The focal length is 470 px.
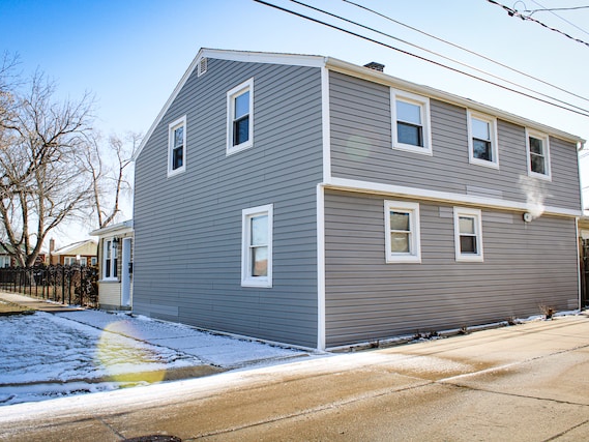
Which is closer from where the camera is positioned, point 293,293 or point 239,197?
point 293,293

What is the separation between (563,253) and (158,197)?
12765 mm

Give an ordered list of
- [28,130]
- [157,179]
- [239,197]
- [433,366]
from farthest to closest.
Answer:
1. [28,130]
2. [157,179]
3. [239,197]
4. [433,366]

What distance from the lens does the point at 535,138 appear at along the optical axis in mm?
14307

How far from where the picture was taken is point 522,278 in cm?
1301

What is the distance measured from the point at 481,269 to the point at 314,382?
7217mm

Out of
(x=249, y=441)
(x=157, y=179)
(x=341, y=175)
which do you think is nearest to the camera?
(x=249, y=441)

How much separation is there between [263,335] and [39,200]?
23.6 m

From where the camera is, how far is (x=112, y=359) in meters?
7.87

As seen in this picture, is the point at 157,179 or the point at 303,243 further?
the point at 157,179

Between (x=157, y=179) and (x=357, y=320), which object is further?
(x=157, y=179)

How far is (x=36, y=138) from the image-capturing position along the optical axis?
28.3 meters

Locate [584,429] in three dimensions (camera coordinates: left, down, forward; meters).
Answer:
(-2.60, 1.86, 4.21)

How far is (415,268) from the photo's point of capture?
33.9ft

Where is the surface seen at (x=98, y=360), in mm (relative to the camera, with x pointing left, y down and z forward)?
(3238, 2312, 7740)

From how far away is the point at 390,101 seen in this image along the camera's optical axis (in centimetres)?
1030

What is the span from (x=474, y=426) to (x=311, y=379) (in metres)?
2.54

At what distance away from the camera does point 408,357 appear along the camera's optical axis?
25.6 feet

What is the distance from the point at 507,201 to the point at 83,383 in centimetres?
1103

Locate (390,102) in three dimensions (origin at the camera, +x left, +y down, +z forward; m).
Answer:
(-2.11, -2.59, 10.29)

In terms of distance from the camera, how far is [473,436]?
4.14 m

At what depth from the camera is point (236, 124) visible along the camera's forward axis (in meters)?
11.6

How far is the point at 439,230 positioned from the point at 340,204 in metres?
3.16
